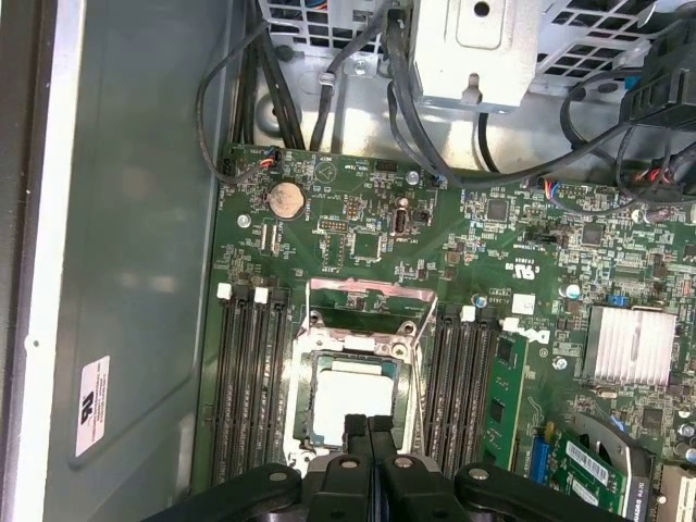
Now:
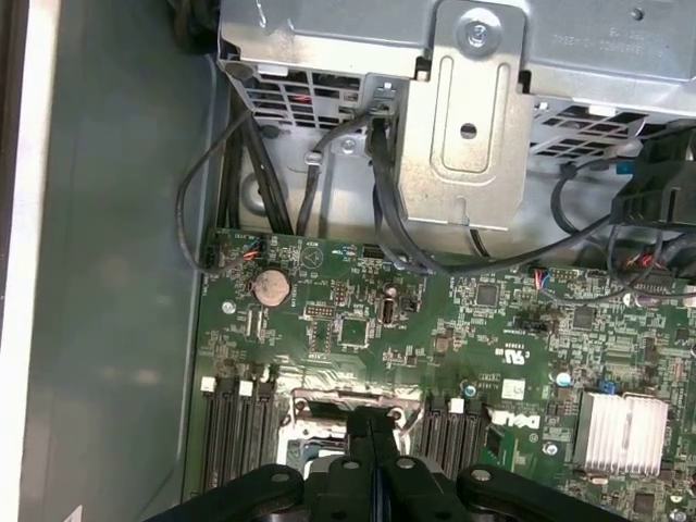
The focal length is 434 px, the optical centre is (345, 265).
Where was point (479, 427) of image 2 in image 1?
[489, 340]
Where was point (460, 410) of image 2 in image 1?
[472, 318]
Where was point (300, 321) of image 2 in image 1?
[314, 235]
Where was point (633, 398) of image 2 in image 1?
[642, 311]
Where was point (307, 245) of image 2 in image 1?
[320, 160]
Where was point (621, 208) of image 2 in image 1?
[630, 103]
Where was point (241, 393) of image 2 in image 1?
[257, 300]
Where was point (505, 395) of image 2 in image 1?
[515, 310]
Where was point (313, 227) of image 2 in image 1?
[326, 148]
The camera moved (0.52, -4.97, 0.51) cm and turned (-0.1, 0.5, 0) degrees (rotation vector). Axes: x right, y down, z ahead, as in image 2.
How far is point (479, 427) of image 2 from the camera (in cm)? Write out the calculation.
In image 1: (489, 340)
Lens distortion: small
Without the rotation = (489, 340) rotated by (0.1, -0.5, 0) degrees = (485, 339)
Shift in y = 339 − 427 = -88 px
Pixels from centre = 339 − 265 = 74 px
Depth = (focal length × move down − pixels from centre × move ahead) ÷ shift = (434 × (-4.97) − 74 × 0.51) ÷ (-88) = (-2156.98 − 37.74) ÷ (-88) = -2194.72 ÷ (-88) = 24.9 cm
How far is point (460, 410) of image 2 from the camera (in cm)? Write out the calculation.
In image 1: (472, 318)
Lens distortion: small
Without the rotation = (472, 318) rotated by (0.1, -0.5, 0) degrees = (468, 317)
Shift in y = 317 − 410 = -93 px
Pixels from centre = 317 − 265 = 52 px
Depth = (focal length × move down − pixels from centre × move ahead) ÷ shift = (434 × (-4.97) − 52 × 0.51) ÷ (-93) = (-2156.98 − 26.52) ÷ (-93) = -2183.5 ÷ (-93) = 23.5 cm
